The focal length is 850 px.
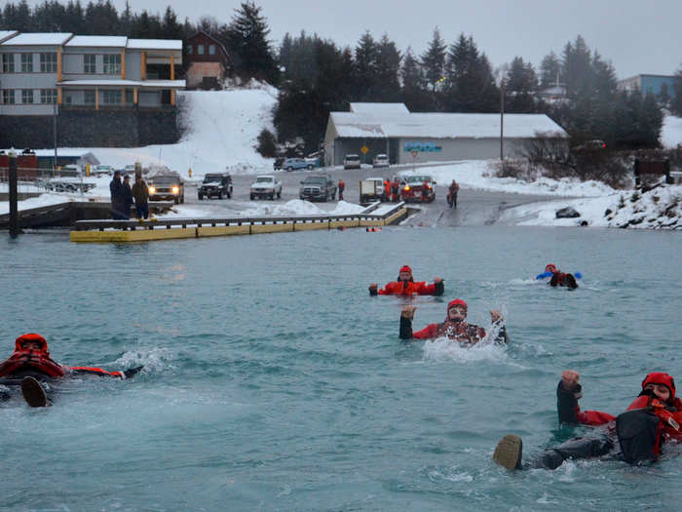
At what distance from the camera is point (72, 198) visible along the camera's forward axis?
40812 mm

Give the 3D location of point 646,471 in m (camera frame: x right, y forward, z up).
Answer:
(2.72, 7.55, -1.92)

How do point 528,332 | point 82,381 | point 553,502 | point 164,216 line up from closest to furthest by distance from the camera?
point 553,502
point 82,381
point 528,332
point 164,216

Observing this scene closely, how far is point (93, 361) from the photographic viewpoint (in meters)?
12.1

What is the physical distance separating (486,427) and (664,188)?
35359mm

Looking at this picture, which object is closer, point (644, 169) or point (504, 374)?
point (504, 374)

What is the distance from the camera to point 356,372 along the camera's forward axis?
451 inches

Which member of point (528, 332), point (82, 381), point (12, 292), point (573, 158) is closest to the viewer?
point (82, 381)

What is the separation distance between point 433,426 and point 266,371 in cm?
316

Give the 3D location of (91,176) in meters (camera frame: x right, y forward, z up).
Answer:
(-18.51, 62.91, 5.92)

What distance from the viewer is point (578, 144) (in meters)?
68.1

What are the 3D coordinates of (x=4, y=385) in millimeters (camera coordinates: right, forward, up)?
(-3710, 9359, -1428)

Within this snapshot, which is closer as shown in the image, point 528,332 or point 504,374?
point 504,374

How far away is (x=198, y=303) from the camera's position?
16938 mm

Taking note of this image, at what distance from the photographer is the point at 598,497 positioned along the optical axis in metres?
7.06

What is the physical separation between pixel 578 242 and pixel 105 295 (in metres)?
19.5

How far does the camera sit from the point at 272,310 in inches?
639

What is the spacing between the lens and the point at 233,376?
1115 centimetres

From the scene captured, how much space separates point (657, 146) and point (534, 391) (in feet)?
230

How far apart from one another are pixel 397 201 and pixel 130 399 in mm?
42955

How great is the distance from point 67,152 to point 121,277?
57.3m

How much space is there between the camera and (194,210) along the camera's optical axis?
42.0 metres
